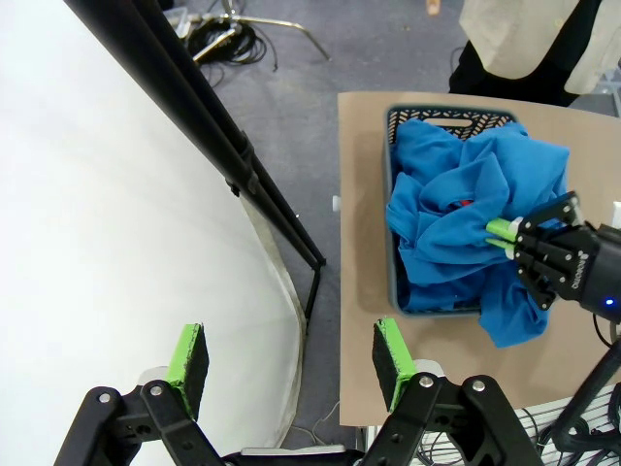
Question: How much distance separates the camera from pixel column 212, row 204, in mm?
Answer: around 1033 mm

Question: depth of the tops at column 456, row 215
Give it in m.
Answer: around 0.369 m

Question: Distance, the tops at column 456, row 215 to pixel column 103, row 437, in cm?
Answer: around 37.5 cm

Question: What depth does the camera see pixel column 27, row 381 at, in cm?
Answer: around 24.0 cm

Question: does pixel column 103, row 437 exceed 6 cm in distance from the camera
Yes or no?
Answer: yes

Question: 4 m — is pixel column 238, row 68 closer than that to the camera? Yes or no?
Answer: yes

